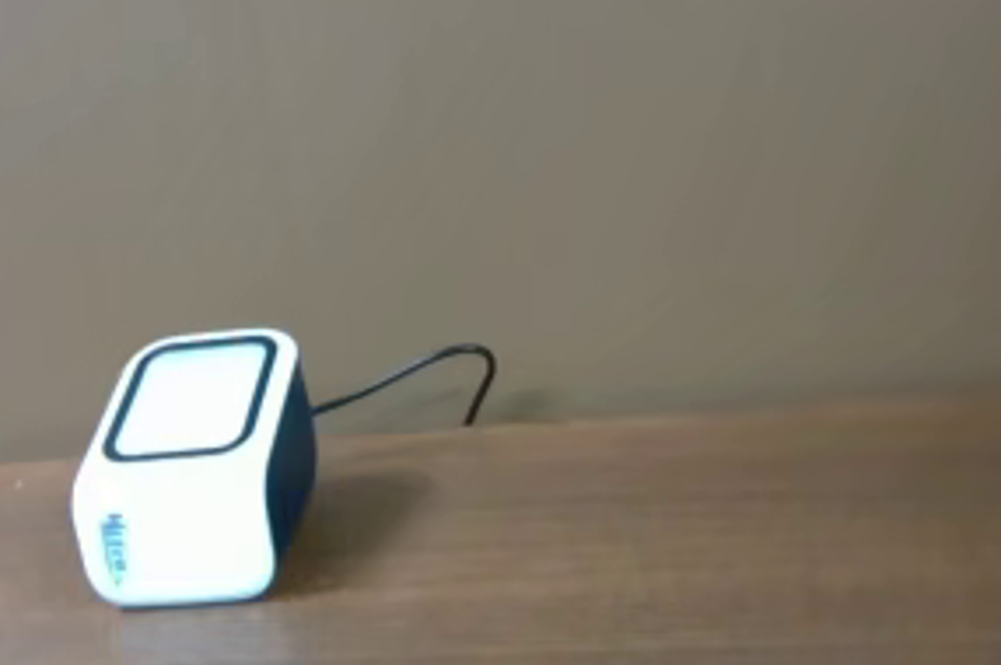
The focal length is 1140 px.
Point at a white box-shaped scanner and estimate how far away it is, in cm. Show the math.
Location: (194, 484)
Edges: (82, 467), (313, 467)
Size in pixels = 313 − 82 = 231 px
True size ≈ 10.1 cm
Distance from the camera = focal length × true size / size in pixels = 1140 × 10.1 / 231 = 49.8 cm
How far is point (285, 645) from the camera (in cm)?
47.0
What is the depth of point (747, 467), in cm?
56.4
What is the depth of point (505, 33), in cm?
57.3
